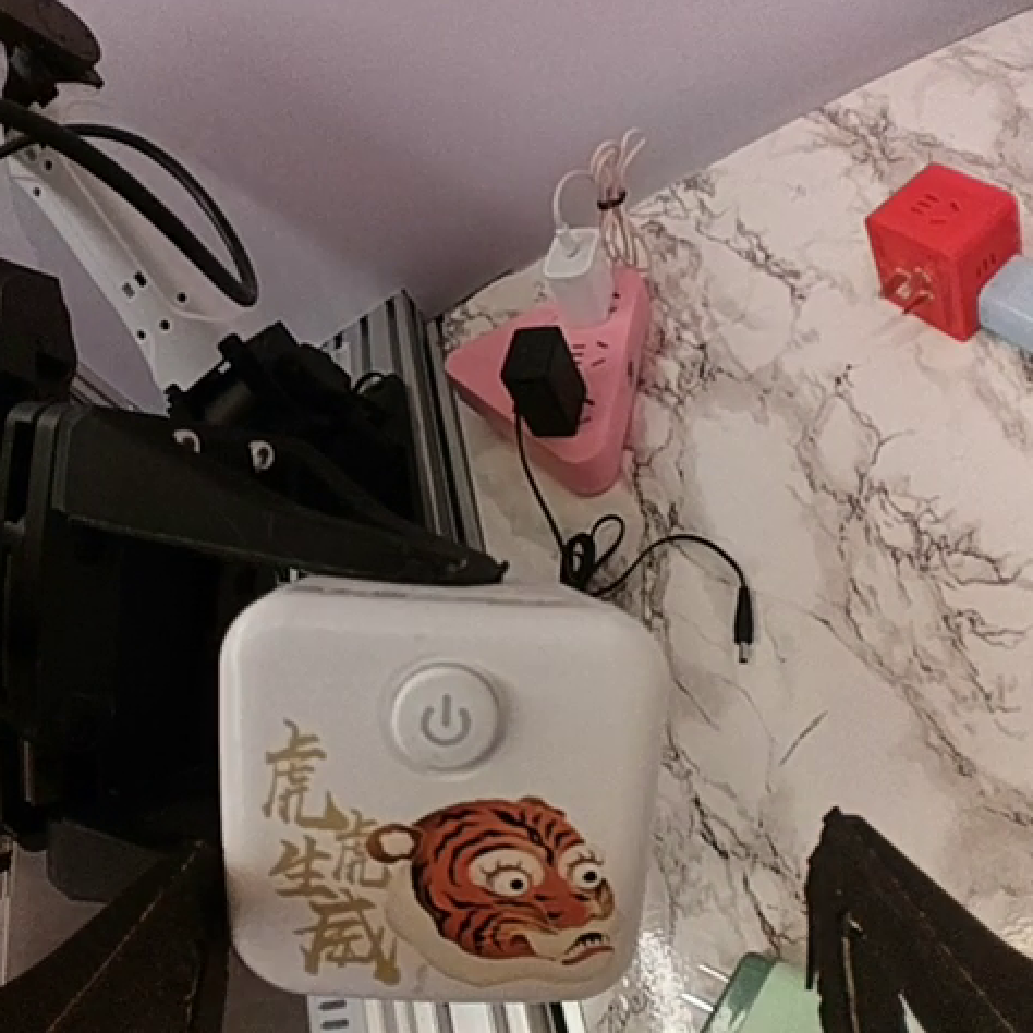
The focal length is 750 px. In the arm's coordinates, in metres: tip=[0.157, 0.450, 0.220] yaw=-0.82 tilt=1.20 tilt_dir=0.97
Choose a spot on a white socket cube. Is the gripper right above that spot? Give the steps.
White socket cube: at (443, 794)
Spot straight below the gripper: (509, 886)
Offset right in the image ≈ 0.001 m
Offset up in the image ≈ 0.009 m
Image right, in the arm's axes = (cos(yaw), sin(yaw)) = (cos(-0.82), sin(-0.82)) = (0.682, -0.731)
Image up, in the arm's axes = (-sin(yaw), cos(yaw)) = (0.731, 0.682)
Move = offset right * image right + offset up * image up = 0.001 * (0.682, -0.731) + 0.009 * (0.731, 0.682) = (0.007, 0.005) m
Target = tip + move = (0.157, 0.450) + (0.007, 0.005) = (0.164, 0.455) m
Length of the move = sqrt(0.007^2 + 0.005^2) = 0.009 m
Lined up (within 0.02 m)? 0.009 < 0.02, so yes
